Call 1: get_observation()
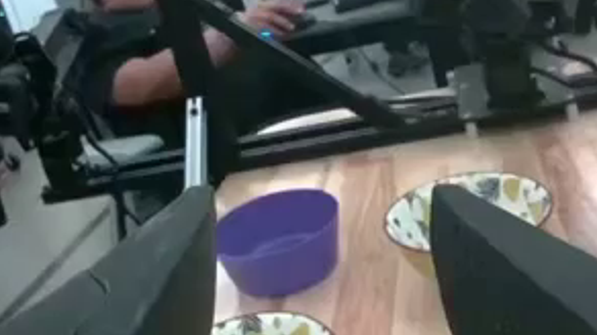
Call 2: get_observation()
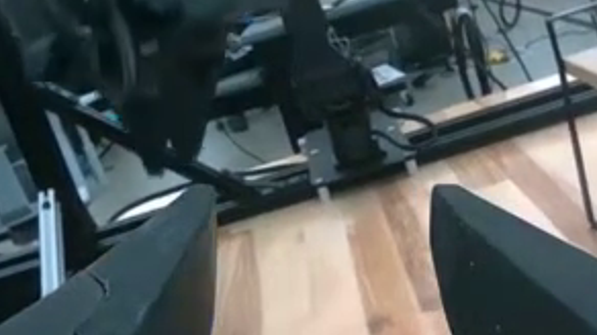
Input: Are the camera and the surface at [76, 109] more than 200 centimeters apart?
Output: no
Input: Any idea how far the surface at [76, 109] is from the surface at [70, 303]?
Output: 76 centimeters
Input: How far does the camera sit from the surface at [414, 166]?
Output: 80 centimeters
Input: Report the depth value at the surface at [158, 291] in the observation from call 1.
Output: 7 centimeters
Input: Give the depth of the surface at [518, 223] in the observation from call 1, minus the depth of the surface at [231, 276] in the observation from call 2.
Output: -60 centimeters
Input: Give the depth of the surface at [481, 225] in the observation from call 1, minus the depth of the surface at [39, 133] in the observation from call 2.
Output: -70 centimeters
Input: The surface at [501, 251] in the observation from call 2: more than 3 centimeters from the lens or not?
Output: yes
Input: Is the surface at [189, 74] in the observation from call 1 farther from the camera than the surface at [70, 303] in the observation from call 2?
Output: yes
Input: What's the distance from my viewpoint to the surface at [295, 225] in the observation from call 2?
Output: 76 centimeters
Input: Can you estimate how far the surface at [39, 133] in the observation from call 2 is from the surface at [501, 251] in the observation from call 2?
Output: 79 centimeters
